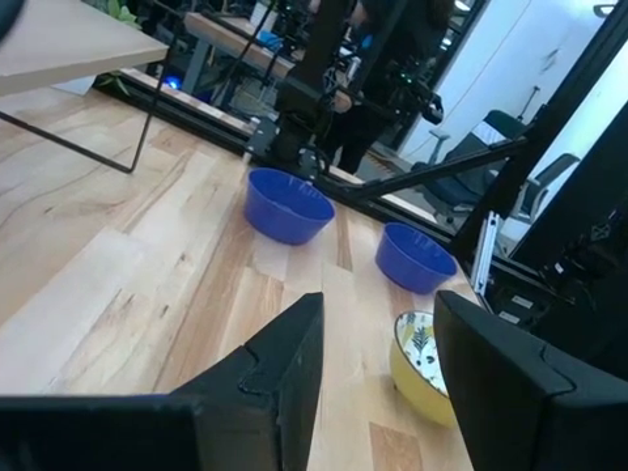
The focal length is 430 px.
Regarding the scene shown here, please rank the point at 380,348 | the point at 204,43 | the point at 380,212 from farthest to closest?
the point at 204,43, the point at 380,212, the point at 380,348

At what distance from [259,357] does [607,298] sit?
108.58 inches

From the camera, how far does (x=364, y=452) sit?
0.311 meters

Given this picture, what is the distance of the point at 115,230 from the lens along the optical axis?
0.402 metres

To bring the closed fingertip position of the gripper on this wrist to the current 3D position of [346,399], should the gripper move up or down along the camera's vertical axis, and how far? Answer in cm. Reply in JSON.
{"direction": "down", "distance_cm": 11.6}

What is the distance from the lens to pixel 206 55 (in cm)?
216.5

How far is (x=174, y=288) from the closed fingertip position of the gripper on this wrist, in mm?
298

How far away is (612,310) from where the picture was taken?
2196mm

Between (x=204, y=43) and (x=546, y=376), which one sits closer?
(x=546, y=376)

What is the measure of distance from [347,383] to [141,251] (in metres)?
0.218

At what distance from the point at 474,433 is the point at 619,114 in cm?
314.4

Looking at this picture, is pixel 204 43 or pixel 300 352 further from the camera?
pixel 204 43

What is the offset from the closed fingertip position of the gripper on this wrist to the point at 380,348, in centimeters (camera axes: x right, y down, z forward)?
(5.0, 9.6, 32.2)

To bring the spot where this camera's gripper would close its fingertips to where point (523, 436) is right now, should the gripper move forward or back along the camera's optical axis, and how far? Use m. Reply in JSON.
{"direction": "back", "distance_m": 0.045}

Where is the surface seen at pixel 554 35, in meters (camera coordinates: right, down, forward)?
(2.184, -1.816, 3.691)

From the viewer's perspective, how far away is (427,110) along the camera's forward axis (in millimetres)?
1809

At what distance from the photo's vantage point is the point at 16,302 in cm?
29.2

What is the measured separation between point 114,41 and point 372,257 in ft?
1.310

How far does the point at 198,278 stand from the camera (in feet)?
1.304

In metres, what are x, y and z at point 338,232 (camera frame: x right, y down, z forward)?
(0.037, -0.005, 0.629)

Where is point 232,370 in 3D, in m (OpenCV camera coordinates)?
(-0.012, 0.021, 0.066)

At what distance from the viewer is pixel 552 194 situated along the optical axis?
3.161 meters

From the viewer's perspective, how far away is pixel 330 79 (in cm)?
63.1

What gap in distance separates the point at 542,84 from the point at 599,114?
3.173 ft

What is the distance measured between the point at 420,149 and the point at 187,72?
92.73 inches

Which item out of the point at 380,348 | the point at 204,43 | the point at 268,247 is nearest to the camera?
the point at 380,348

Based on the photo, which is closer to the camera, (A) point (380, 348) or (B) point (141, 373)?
(B) point (141, 373)
